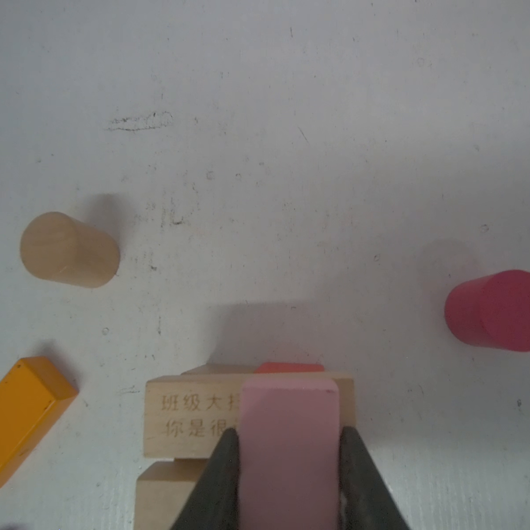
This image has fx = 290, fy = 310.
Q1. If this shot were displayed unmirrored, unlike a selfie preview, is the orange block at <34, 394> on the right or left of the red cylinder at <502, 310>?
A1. left

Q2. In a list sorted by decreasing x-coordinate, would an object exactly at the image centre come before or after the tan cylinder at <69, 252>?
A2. before

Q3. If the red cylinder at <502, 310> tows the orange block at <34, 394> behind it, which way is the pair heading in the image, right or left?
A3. right

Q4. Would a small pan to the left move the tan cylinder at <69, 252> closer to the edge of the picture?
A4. no

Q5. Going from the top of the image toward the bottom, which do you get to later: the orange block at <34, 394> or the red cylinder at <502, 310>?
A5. the orange block

